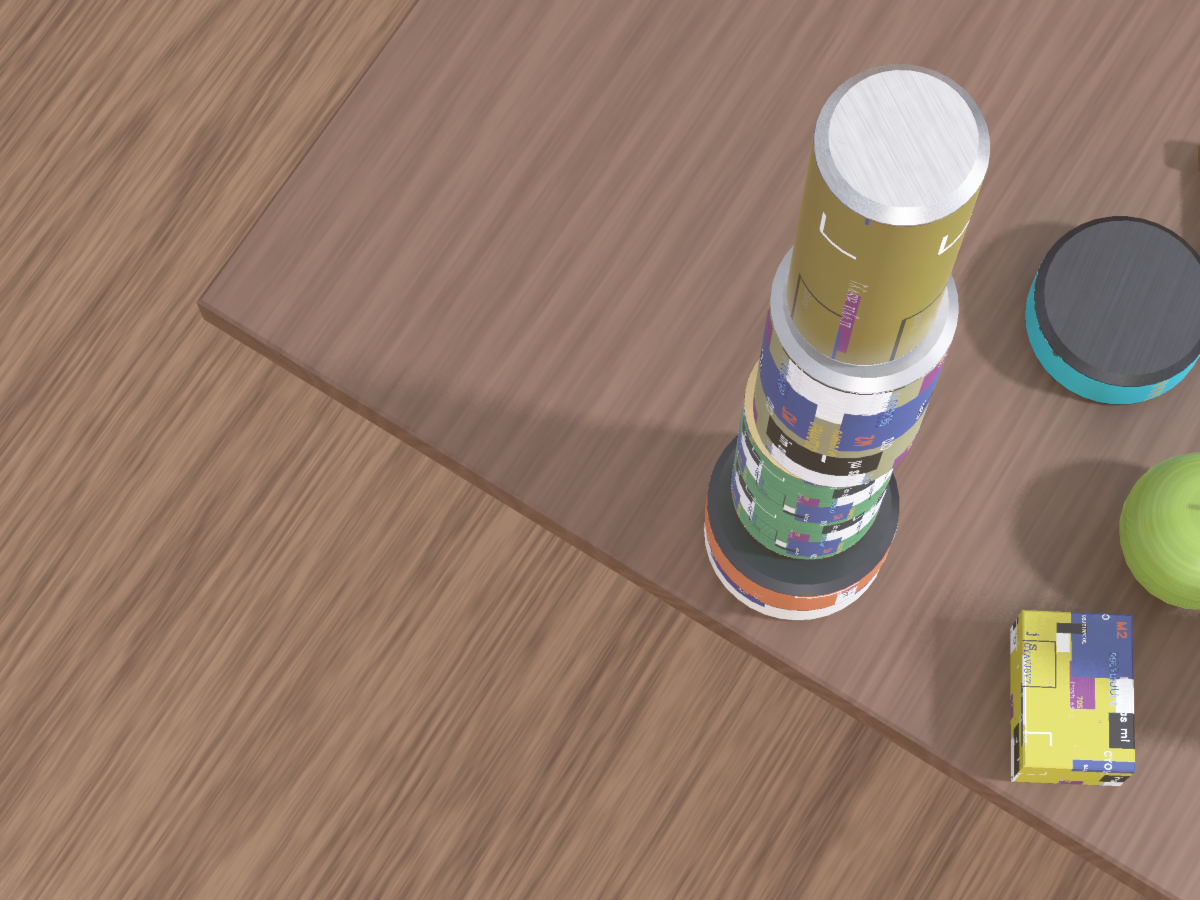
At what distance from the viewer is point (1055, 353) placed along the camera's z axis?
119.3 cm

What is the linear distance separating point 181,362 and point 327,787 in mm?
347

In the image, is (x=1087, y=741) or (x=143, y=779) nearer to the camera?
(x=1087, y=741)

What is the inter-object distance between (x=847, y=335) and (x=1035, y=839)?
1055 mm

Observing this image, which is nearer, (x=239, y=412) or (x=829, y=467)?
(x=829, y=467)

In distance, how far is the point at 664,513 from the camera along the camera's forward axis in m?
1.201

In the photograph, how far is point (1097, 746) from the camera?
1.129 metres

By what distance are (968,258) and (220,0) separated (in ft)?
3.193

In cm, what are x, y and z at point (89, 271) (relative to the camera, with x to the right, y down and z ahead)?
(-39.2, -13.7, 197.4)

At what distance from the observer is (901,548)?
1.195 m

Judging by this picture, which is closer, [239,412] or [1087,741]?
[1087,741]

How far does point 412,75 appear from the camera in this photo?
4.163ft

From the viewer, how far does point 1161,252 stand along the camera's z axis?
1.202m

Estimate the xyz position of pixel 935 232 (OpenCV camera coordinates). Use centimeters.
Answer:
(10.1, -6.6, 77.6)

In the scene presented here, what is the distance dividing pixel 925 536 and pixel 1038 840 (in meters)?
0.705

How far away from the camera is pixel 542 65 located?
1.270 meters

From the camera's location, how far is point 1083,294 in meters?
1.196
